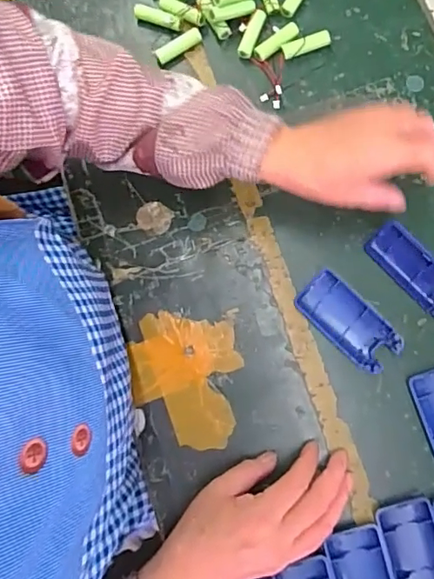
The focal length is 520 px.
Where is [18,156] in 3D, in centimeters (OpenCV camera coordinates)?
(-12.8, -8.9, 34.7)

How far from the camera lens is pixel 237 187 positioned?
1.589ft

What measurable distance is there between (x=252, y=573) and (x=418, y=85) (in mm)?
449

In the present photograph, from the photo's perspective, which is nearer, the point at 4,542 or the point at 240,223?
the point at 4,542

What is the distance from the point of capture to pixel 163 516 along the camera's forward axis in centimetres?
45.5

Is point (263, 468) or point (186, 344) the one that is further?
point (186, 344)

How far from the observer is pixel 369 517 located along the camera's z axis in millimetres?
429

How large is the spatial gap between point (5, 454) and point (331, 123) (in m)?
0.305

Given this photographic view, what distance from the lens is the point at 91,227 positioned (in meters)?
0.496

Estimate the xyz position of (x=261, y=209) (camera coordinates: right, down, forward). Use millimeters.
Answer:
(44, -78, 483)

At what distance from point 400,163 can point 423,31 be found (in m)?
0.213

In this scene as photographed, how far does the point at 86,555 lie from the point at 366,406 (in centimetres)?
24.0

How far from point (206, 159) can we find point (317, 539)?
0.298 metres

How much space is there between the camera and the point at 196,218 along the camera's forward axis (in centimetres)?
48.7

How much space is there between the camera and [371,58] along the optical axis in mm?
492

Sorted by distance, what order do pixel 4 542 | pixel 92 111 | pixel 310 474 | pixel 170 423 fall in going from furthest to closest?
1. pixel 170 423
2. pixel 310 474
3. pixel 92 111
4. pixel 4 542

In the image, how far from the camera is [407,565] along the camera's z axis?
421mm

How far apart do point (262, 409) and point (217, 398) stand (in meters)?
0.039

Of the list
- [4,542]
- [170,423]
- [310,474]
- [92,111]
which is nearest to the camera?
[4,542]

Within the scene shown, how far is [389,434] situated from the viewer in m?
0.443

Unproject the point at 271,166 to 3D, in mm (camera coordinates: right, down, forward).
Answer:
(43, -96, 387)

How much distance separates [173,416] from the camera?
463 mm

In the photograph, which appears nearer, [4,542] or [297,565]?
[4,542]
